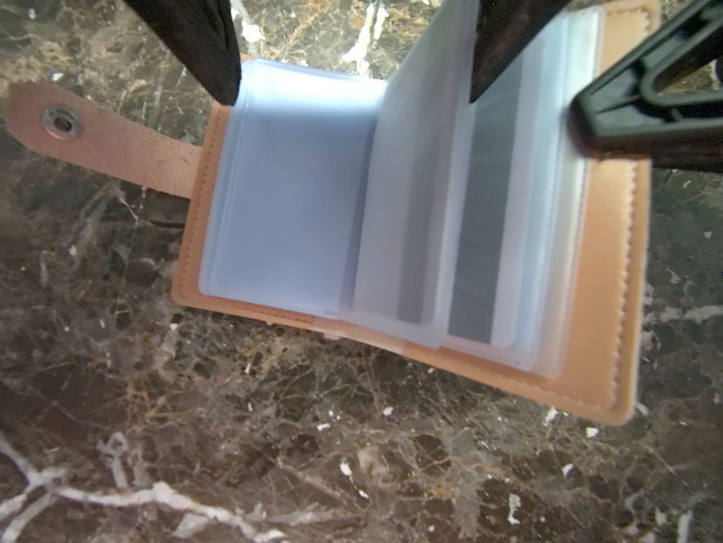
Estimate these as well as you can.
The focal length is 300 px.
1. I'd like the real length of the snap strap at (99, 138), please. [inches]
3.2 inches.
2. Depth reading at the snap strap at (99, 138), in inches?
5.0 inches.
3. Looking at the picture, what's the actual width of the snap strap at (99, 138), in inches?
1.0 inches.
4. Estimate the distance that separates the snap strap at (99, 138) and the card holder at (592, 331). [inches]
7.5 inches.
